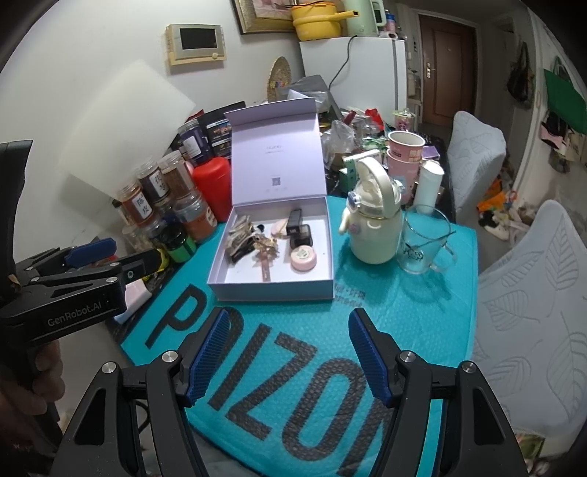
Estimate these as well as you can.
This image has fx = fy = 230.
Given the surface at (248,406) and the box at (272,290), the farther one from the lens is the box at (272,290).
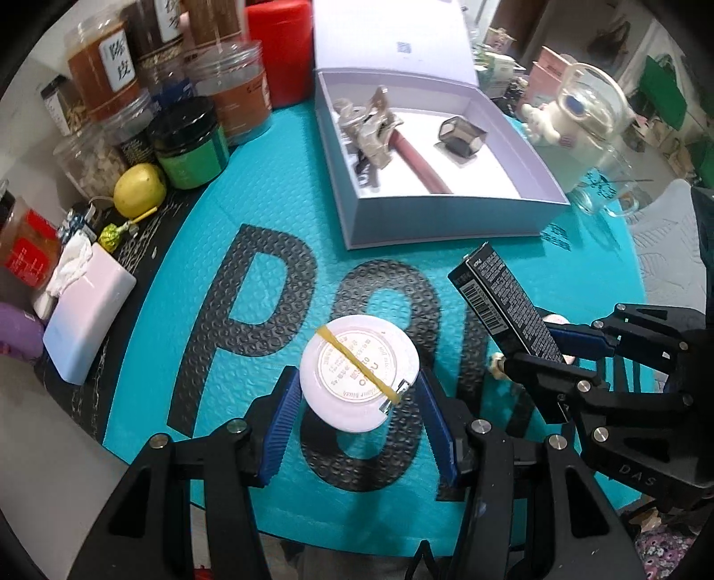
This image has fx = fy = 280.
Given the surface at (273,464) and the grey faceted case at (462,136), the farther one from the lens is the grey faceted case at (462,136).
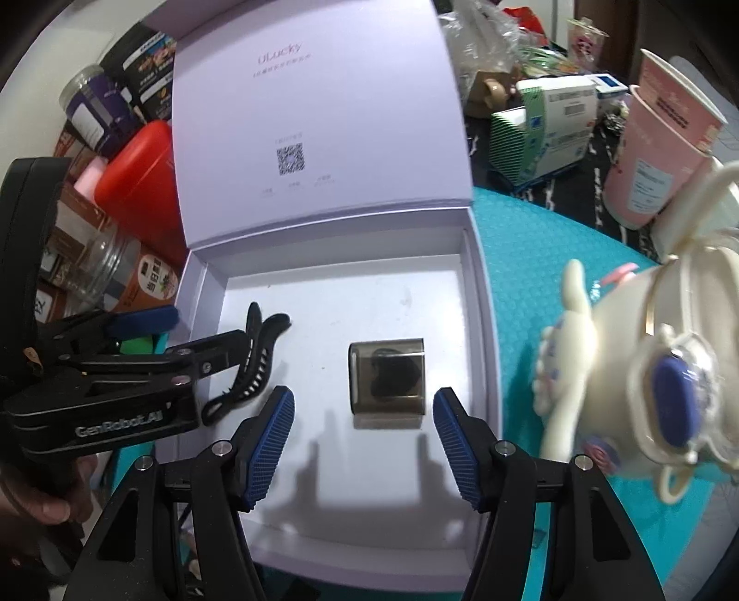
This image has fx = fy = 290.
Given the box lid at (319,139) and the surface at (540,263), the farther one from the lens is the surface at (540,263).
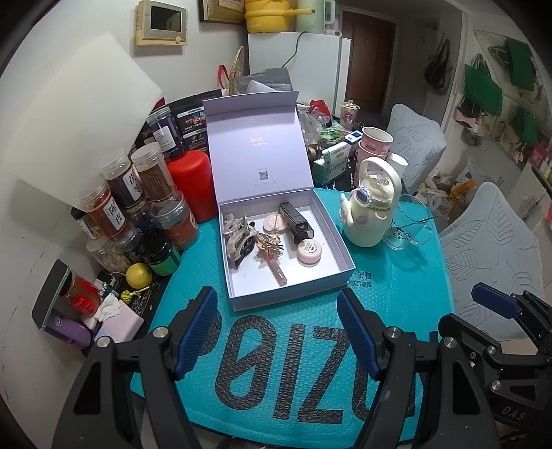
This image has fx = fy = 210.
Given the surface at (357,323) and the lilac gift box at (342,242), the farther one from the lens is the lilac gift box at (342,242).
